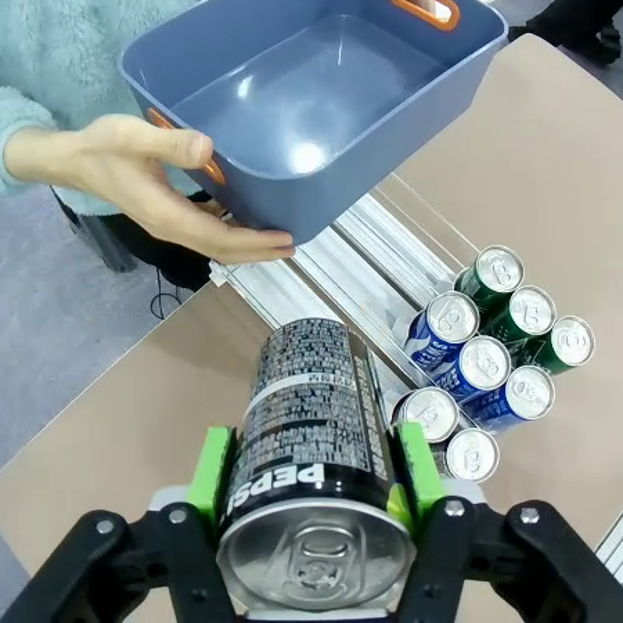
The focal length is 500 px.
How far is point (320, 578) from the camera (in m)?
0.101
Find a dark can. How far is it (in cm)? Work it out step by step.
Pixel: (496, 276)
Opposite edges: (475, 261), (509, 295)
Size in pixels = sqrt((509 - 475)^2 + (295 - 261)^2) = 48 px
Physical size: about 4.7 cm
Distance = focal length * physical size / size in pixels = 500 * 4.7 / 48 = 49.0 cm
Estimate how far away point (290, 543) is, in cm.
9.9
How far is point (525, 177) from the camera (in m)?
0.683
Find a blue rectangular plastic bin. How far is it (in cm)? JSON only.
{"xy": [317, 76], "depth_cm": 44.8}
